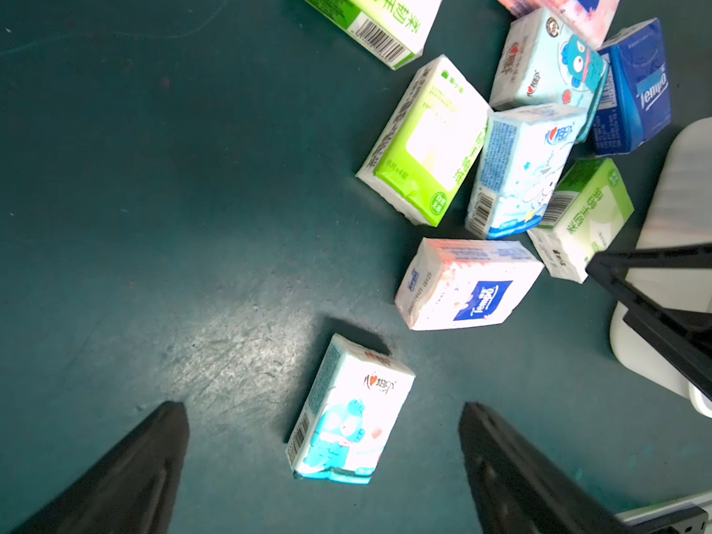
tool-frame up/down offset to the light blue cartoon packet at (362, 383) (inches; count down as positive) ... 2.2
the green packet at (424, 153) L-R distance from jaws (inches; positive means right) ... 2.1
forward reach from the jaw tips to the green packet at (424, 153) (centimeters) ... 10.9
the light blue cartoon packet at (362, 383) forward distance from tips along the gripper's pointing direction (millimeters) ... 63
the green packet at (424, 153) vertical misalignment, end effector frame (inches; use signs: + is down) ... -2.1
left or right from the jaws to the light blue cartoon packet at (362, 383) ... right
